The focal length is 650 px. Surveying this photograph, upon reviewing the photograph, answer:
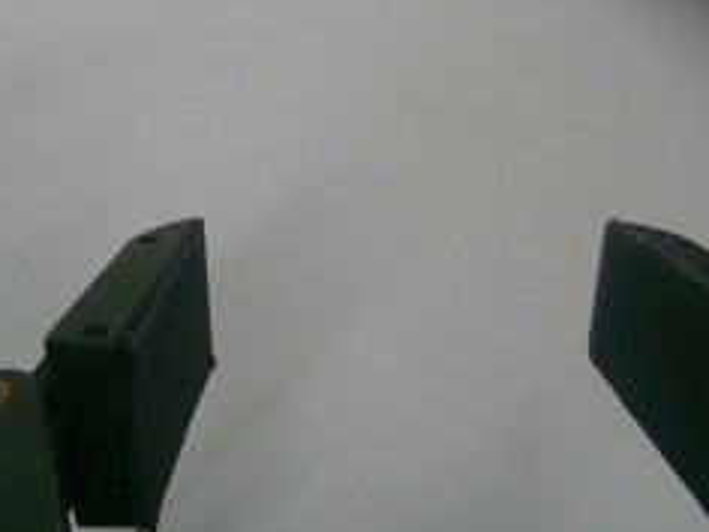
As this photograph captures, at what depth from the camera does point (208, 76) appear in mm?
200

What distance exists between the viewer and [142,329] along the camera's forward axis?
0.245 ft

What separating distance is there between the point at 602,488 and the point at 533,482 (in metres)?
0.022

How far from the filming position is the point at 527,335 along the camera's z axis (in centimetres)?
19.9

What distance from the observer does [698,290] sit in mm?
84

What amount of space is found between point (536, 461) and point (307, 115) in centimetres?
12.4

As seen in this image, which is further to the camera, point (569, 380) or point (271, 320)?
point (569, 380)

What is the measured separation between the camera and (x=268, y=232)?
0.603 feet

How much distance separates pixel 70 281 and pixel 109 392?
9.8 centimetres

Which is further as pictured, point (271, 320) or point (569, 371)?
point (569, 371)

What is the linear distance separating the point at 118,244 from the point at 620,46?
0.761ft

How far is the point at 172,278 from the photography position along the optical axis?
8.6cm

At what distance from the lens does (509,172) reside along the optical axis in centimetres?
22.7

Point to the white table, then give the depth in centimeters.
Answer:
(148, 64), 19.5 centimeters

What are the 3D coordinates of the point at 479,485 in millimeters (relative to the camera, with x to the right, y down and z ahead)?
(33, 58, 172)

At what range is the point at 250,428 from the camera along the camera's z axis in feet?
0.519

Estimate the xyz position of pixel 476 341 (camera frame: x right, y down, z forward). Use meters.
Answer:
(0.035, 0.022, 0.192)

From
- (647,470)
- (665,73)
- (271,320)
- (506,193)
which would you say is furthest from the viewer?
(665,73)
